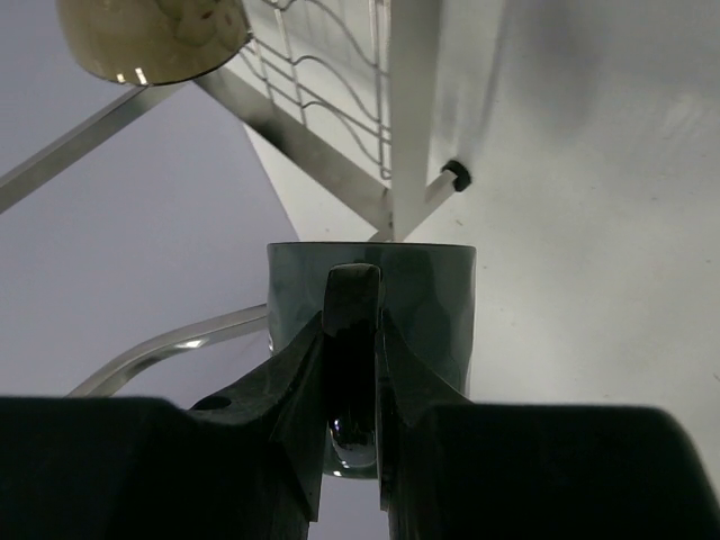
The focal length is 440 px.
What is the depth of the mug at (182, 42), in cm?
25.2
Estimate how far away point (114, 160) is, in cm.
53.5
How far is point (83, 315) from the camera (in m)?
0.632
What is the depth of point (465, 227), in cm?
37.1
